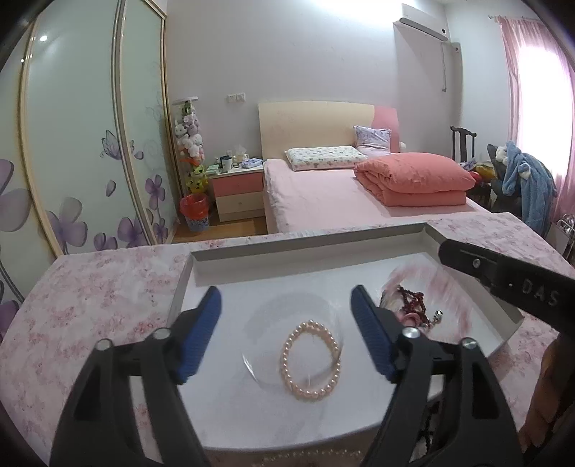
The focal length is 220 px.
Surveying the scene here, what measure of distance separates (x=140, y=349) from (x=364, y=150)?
7.103ft

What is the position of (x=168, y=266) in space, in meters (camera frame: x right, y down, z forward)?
(-0.165, 0.045, 0.276)

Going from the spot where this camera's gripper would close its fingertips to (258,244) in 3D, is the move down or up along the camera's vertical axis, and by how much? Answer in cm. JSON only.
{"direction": "up", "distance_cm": 2.4}

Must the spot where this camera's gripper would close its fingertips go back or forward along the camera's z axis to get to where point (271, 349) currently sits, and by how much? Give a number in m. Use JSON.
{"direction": "forward", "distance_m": 0.040}

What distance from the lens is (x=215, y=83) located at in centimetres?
164.4

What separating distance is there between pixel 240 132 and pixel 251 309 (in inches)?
80.74

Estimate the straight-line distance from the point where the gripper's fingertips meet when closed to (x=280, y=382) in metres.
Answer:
0.08

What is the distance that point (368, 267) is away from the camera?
0.833ft

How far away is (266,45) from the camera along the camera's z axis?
151.9 cm

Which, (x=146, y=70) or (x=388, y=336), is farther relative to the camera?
(x=146, y=70)

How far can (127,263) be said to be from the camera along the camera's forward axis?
282 mm

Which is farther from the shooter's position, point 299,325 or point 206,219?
point 206,219

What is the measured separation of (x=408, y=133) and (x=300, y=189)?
5.887 ft

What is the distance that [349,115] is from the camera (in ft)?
6.27

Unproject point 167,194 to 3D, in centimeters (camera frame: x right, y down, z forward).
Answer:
(-107.4, -36.1, 176.7)

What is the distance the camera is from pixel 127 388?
4.6cm

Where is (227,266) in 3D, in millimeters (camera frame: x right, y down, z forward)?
(-69, 37, 251)

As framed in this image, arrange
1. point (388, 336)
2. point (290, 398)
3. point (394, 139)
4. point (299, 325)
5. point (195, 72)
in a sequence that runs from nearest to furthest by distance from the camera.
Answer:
1. point (388, 336)
2. point (290, 398)
3. point (299, 325)
4. point (195, 72)
5. point (394, 139)

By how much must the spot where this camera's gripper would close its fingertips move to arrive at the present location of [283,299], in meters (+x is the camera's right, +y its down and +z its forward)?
(-0.004, 0.032, 0.090)

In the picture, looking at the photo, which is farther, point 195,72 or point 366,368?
point 195,72

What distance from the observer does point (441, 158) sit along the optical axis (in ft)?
3.67

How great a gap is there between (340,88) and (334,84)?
85 mm

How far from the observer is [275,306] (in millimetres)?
213

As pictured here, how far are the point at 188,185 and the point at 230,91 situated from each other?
0.98 meters

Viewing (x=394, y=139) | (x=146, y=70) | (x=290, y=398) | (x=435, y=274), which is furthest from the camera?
(x=394, y=139)

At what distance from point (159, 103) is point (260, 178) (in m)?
1.21

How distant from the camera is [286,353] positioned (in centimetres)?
16.5
